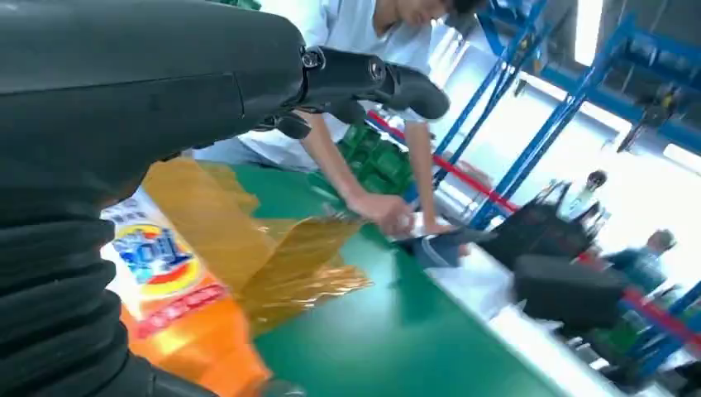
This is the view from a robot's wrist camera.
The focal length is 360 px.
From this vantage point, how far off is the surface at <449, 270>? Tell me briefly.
The estimated depth of the surface at <449, 270> from the camera is 0.878 metres.

